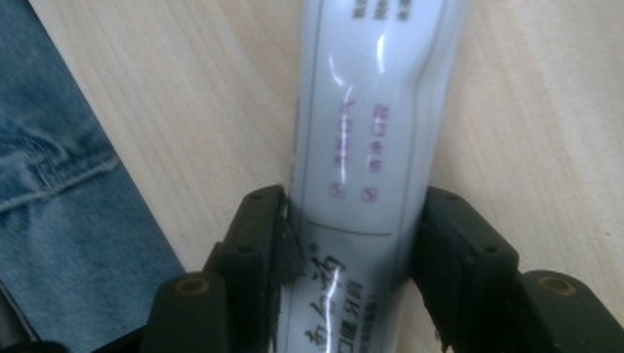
* **distance camera to point x=184, y=90:** 0.110 metres
* **the white toothpaste tube at x=376, y=126–point x=581, y=23 distance:** 0.055 metres
* **distance between point x=391, y=226 and point x=184, y=90:** 0.066 metres
* **proximity winner the white toothpaste tube at x=376, y=126 vs point x=262, y=174:** the white toothpaste tube at x=376, y=126
* **front-most of point x=581, y=23, point x=77, y=282:** point x=581, y=23
